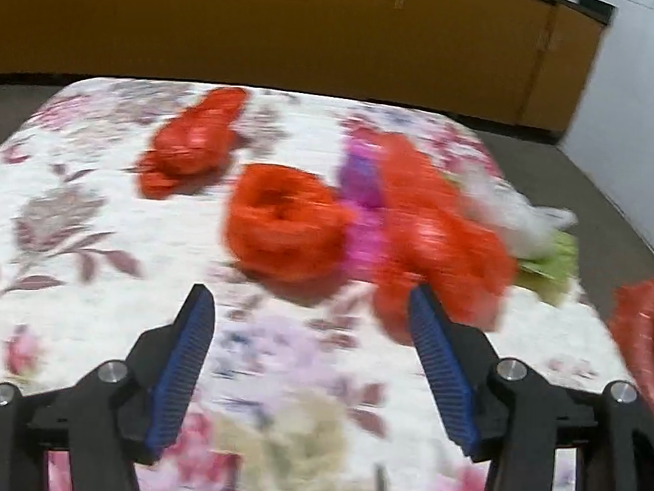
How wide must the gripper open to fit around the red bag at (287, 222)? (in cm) 7.2 centimetres.
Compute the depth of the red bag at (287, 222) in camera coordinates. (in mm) 233 millimetres.
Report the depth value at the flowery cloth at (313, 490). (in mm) 148 millimetres.
